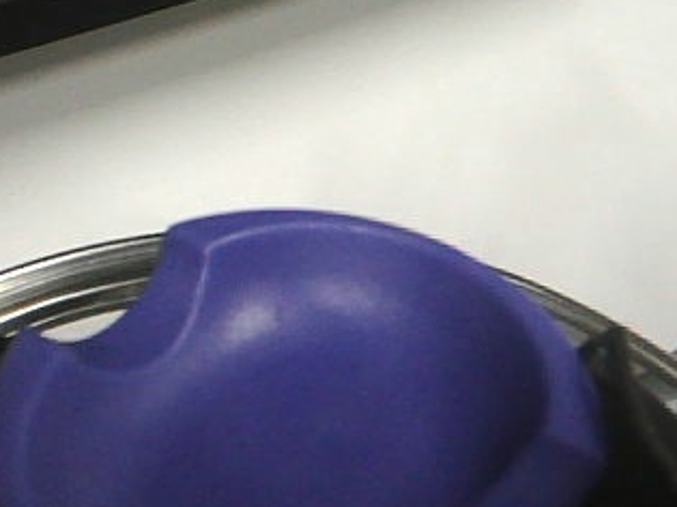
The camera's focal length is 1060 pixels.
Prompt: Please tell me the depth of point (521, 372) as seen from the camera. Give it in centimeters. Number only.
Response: 11.7

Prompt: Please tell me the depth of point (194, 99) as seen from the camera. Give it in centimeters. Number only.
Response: 40.6

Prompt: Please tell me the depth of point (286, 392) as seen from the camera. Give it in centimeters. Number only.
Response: 12.2

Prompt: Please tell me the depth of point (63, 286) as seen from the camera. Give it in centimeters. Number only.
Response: 18.3

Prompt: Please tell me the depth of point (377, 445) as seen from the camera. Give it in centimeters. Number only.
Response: 11.8

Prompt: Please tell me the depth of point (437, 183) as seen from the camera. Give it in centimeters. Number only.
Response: 49.3

